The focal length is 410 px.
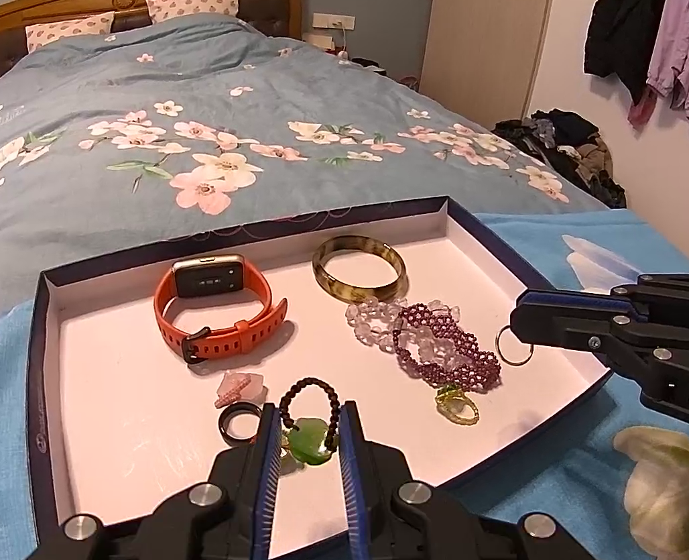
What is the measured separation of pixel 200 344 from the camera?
0.19 meters

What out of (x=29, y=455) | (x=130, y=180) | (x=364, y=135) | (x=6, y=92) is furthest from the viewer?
(x=6, y=92)

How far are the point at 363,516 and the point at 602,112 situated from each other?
1910 millimetres

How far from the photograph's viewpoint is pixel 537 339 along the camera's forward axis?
15.9 centimetres

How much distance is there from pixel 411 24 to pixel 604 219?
92.47 inches

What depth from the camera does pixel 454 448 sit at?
18.3 cm

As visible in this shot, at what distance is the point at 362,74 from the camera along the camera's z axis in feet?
4.04

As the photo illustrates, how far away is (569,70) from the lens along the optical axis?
1500 millimetres

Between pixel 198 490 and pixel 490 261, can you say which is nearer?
pixel 198 490

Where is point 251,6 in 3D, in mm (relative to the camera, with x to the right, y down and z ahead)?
(-422, -1361, 1676)

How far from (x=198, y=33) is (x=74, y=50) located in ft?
1.77

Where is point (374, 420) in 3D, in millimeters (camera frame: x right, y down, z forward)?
(15, 67, 190)

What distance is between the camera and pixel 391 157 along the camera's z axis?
688 millimetres

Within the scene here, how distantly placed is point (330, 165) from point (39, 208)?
401 millimetres

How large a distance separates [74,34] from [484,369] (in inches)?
79.20

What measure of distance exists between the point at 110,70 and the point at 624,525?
143.5 cm

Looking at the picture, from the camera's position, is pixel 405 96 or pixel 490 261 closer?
pixel 490 261

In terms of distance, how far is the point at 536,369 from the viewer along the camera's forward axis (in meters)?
0.23

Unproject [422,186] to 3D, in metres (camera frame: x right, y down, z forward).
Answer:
(0.117, -0.139, 0.597)

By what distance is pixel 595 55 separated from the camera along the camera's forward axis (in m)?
1.25

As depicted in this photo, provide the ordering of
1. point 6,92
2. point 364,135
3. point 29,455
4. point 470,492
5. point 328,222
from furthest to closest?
point 6,92
point 364,135
point 328,222
point 470,492
point 29,455

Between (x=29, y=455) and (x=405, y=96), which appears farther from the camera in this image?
(x=405, y=96)

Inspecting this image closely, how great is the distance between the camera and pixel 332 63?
132.7 cm
